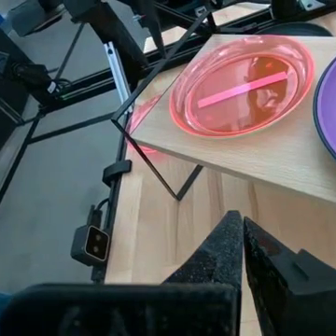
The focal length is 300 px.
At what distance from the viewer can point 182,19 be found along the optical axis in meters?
0.60

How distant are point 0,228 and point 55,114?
1.06m

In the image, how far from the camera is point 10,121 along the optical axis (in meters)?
2.83

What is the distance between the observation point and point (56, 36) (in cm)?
374.1

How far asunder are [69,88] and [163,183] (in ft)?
1.58

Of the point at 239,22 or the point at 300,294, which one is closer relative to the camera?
the point at 300,294

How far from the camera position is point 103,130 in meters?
2.22

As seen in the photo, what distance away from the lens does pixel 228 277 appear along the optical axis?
0.06m

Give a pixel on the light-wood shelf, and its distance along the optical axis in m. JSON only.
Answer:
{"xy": [281, 158], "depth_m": 0.247}

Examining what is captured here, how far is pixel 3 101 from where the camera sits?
2793 mm

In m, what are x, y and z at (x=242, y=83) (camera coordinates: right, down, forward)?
(0.081, -0.092, 0.324)

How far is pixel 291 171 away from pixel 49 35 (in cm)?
424.2

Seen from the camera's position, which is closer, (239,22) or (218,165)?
(218,165)

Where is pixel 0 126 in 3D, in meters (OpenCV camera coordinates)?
(-1.405, -0.352, 2.748)

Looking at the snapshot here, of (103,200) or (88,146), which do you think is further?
(88,146)

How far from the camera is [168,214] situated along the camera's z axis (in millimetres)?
453

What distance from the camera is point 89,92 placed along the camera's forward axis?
2.518 ft

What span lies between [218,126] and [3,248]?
200.5 cm
